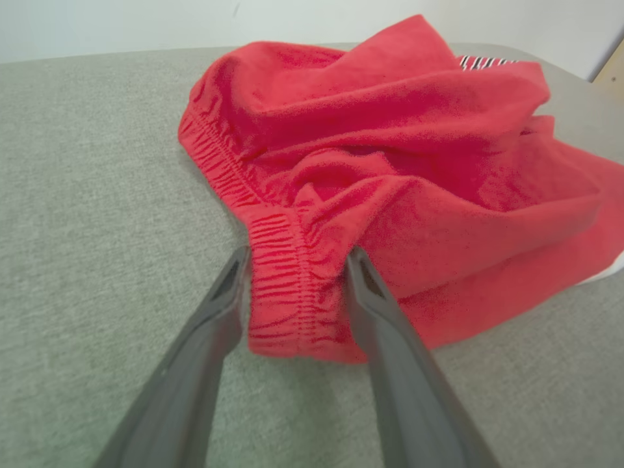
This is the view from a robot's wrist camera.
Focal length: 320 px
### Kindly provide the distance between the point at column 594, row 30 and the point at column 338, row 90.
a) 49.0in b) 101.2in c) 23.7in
a)

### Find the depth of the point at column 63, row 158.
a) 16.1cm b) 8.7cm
a)

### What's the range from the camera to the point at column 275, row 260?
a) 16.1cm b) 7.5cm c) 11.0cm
c)

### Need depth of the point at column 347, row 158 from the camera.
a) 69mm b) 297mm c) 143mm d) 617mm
c)

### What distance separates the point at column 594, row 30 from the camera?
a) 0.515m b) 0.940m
b)

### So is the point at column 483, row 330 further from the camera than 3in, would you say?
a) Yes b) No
a)

